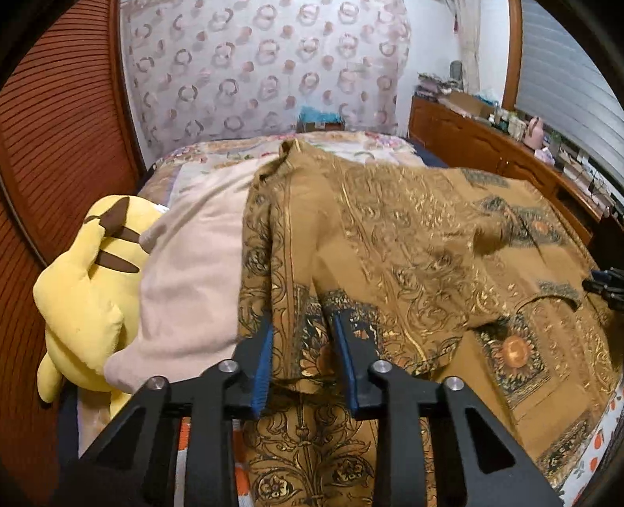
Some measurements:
Estimate the camera's range to the point at (x=286, y=295). Answer in cm. No need to be exact. Spell it out. twelve centimetres
Estimate the camera's range to the curtain at (x=267, y=72). Answer in cm. No need to be exact. Spell it out. one hundred thirty-five centimetres
Estimate the camera's range to the pale pink blanket at (x=192, y=281). Answer in cm. No need to be exact. Spell it out. fifteen centimetres
Estimate the camera's range to the point at (x=182, y=71). Answer in cm. No need to be exact. Spell it out. one hundred seventeen centimetres
Estimate the camera's range to the point at (x=511, y=309). Answer in cm. No need to be exact. Spell it out. fifteen centimetres
Estimate the camera's range to the point at (x=444, y=93). Answer in cm. No need to be exact. Spell it out. one hundred thirty-four centimetres
